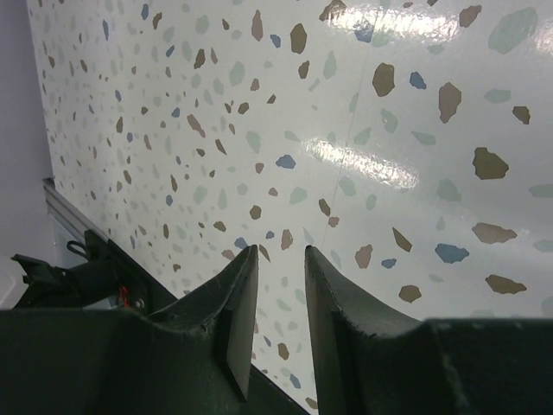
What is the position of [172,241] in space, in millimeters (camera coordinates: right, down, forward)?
(-136, 35, 416)

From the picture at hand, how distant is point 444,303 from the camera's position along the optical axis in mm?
216

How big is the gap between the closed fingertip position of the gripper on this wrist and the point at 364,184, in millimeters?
106

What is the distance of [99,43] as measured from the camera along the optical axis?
408mm

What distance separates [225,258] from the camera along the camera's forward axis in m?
0.354

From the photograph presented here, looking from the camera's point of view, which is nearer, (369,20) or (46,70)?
(369,20)

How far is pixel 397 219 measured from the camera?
22.2 cm

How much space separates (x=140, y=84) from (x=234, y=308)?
0.366 metres

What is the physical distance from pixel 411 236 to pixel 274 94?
0.474ft

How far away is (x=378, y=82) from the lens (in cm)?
20.7

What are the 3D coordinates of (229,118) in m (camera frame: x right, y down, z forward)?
(-0.047, -0.083, 0.297)

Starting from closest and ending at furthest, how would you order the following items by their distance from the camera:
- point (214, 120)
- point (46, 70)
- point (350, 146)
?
point (350, 146)
point (214, 120)
point (46, 70)

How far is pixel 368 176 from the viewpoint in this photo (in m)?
0.227

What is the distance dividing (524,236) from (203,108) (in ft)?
0.881

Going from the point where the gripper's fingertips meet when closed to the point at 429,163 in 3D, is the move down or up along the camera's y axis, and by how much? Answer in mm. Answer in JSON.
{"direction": "up", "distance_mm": 47}

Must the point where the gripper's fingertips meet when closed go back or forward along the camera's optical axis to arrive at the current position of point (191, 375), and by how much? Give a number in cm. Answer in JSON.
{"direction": "back", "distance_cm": 9.4}

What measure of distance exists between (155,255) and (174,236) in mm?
66

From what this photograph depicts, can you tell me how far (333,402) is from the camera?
7.4 centimetres

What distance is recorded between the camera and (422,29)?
0.606 ft

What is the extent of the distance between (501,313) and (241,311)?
0.175 meters

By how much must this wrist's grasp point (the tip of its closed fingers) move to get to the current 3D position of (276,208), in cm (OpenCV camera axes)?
(-0.4, -2.1, 14.0)

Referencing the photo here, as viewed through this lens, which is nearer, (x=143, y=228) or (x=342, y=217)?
(x=342, y=217)

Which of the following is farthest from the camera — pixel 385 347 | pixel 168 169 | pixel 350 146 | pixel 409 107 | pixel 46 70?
pixel 46 70

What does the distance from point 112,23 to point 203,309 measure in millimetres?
418

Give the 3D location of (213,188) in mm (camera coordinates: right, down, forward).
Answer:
(-69, -24, 337)

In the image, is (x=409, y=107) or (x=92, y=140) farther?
(x=92, y=140)

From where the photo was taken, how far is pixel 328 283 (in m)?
0.099
